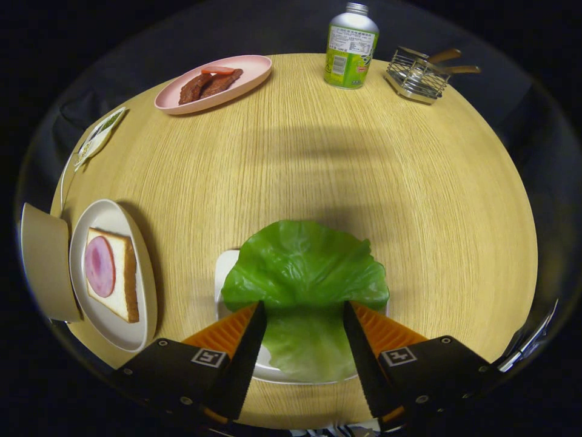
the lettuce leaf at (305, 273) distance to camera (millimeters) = 135
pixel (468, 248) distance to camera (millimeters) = 149
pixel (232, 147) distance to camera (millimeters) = 206
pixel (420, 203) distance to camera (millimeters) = 169
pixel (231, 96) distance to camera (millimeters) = 218
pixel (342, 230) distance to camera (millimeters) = 167
